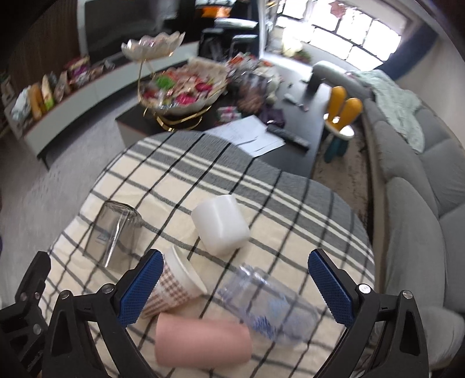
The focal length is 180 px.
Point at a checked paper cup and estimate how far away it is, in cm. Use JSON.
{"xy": [180, 284], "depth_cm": 17.0}
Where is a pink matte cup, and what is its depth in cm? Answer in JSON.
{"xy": [184, 341], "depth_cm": 13.5}
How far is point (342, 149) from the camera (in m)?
1.135
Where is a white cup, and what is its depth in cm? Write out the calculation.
Position in the image: (220, 223)
Edge pixels: (208, 199), (233, 251)
Apparent size = sqrt((233 - 208)^2 + (251 - 199)^2) = 58 px
Physical size: about 7.3 cm
Depth = focal length * physical size / apparent size = 180 * 7.3 / 58 = 22.7 cm
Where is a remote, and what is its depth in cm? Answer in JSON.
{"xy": [289, 137], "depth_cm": 54.4}
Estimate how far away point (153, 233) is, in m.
0.255
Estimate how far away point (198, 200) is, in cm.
29.4
